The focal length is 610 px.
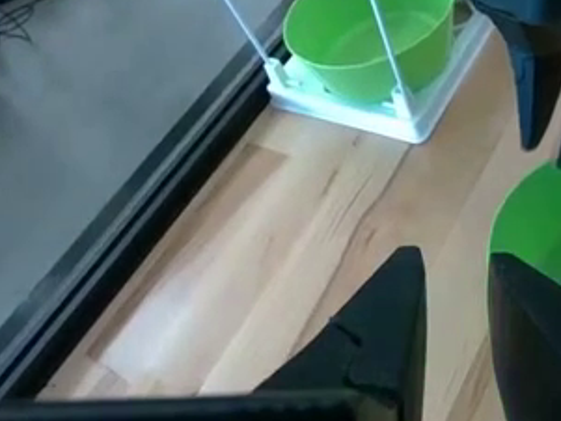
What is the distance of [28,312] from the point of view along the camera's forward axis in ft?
5.671

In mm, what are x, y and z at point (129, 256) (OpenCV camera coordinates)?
(-93, 28, 417)

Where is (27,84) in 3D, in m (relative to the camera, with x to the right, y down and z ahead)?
(-0.914, -0.471, 2.429)

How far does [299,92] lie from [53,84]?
213.2cm

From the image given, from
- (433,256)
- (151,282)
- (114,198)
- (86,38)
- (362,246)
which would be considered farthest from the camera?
(86,38)

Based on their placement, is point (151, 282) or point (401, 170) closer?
point (401, 170)

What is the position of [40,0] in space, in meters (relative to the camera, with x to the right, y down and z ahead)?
(-1.019, -0.914, 2.811)

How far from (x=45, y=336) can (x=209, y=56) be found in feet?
5.909

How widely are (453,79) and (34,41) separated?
8.289ft

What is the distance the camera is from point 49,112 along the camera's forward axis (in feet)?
7.426

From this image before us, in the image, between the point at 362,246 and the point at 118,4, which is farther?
the point at 118,4

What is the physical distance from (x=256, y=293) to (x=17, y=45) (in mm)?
2576

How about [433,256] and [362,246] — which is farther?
[362,246]

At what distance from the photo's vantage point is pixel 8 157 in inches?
86.33

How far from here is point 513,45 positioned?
0.877 ft

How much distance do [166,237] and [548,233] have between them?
25.0 centimetres

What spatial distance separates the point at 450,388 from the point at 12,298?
169.2 centimetres

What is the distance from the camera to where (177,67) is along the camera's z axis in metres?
2.131

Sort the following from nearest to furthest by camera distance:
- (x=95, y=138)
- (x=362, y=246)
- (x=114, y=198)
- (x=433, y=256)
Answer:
(x=433, y=256)
(x=362, y=246)
(x=114, y=198)
(x=95, y=138)

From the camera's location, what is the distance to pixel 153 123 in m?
1.997

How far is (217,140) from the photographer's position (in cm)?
44.3

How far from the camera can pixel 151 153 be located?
1914mm

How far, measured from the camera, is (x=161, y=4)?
7.981 feet
